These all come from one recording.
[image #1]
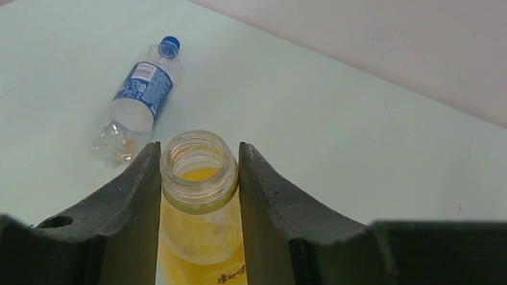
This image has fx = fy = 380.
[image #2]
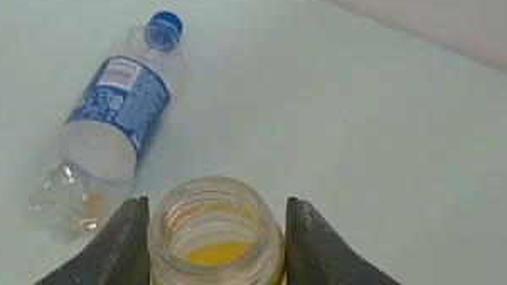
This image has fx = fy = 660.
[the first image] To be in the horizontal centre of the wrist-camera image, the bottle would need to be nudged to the right.
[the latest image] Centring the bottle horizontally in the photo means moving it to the right.
